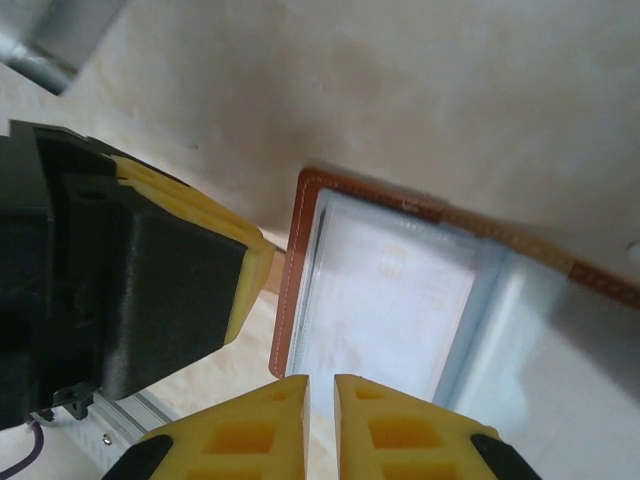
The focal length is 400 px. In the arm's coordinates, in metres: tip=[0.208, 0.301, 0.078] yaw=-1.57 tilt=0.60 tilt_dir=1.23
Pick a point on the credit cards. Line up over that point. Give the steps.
Credit cards: pixel (385, 285)
Going straight down, the gripper lands at: (405, 310)
Gap right in the image ≈ -0.008 m
Gap up in the image ≈ 0.008 m
Image right, in the arm's axes = (cos(yaw), sin(yaw)) = (cos(-1.57), sin(-1.57)) = (0.001, -1.000)
Image up, in the arm's axes = (-sin(yaw), cos(yaw)) = (1.000, 0.001)
Move = gap right · image right + gap up · image up = -0.008 · (0.001, -1.000) + 0.008 · (1.000, 0.001) = (0.008, 0.008) m
Goal = tip + move = (0.208, 0.301) + (0.008, 0.008) = (0.216, 0.309) m
Length of the move = √(0.008² + 0.008²) = 0.011 m
Lined up before the move (within 0.02 m)? 0.011 < 0.02, so yes
